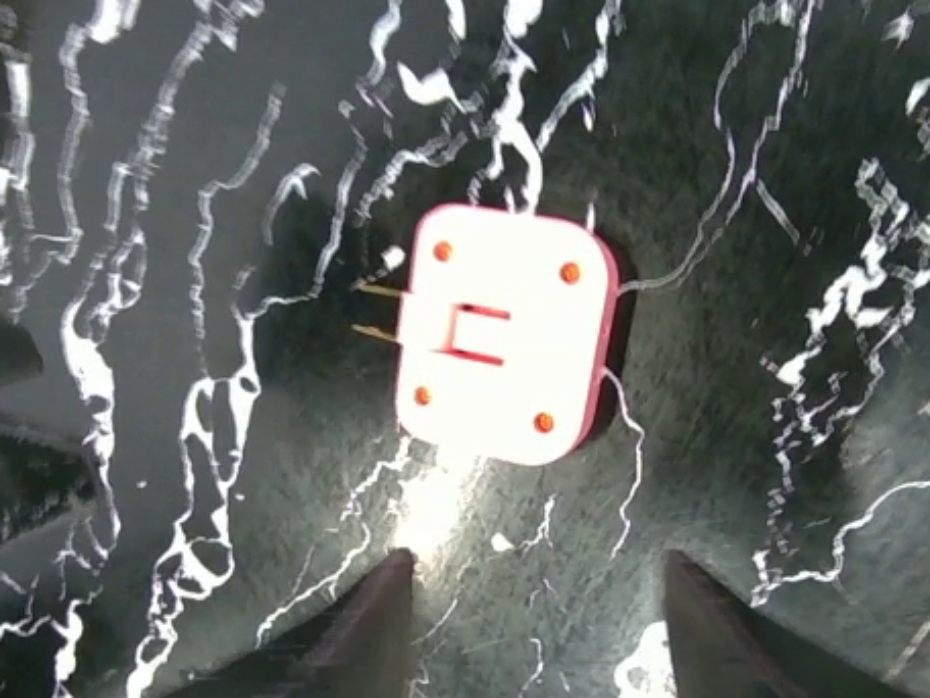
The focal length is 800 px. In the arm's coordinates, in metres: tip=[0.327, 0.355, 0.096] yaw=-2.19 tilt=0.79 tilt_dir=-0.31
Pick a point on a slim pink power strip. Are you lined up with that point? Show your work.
Slim pink power strip: at (508, 305)
Going straight down, the gripper lands at: (625, 497)
Error right in the image: about -0.028 m
Error up in the image: about 0.054 m
Image right, in the arm's axes = (cos(yaw), sin(yaw)) = (cos(-2.19), sin(-2.19)) = (-0.580, -0.814)
Image up, in the arm's axes = (-sin(yaw), cos(yaw)) = (0.814, -0.580)
Move = error right * image right + error up * image up = -0.028 * (-0.580, -0.814) + 0.054 * (0.814, -0.580) = (0.060, -0.009) m
Goal = tip + move = (0.327, 0.355) + (0.060, -0.009) = (0.387, 0.346) m
Length of the move = sqrt(0.060^2 + (-0.009)^2) = 0.061 m
Lined up (within 0.02 m)? 0.061 >= 0.02, so no
